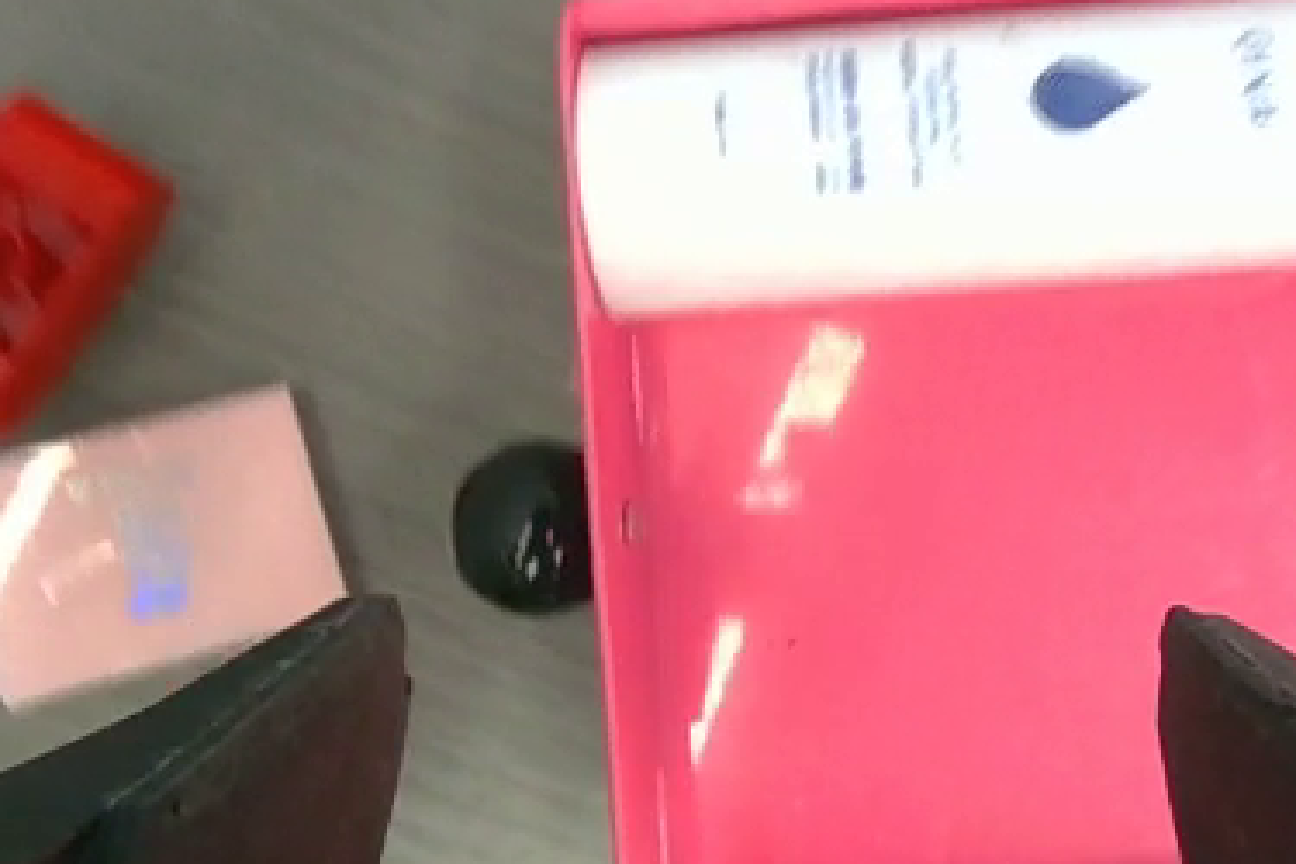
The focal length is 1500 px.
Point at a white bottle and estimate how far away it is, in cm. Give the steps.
Location: (1183, 133)
Opposite edges: (1067, 11), (1088, 276)
Size in pixels = sqrt((1088 - 1067)^2 + (276 - 11)^2) = 266 px
Real size ≈ 4.1 cm
Depth = focal length * real size / size in pixels = 1500 * 4.1 / 266 = 23.1 cm
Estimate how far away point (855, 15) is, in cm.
23.7
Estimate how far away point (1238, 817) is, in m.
0.122
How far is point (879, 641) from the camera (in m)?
0.258
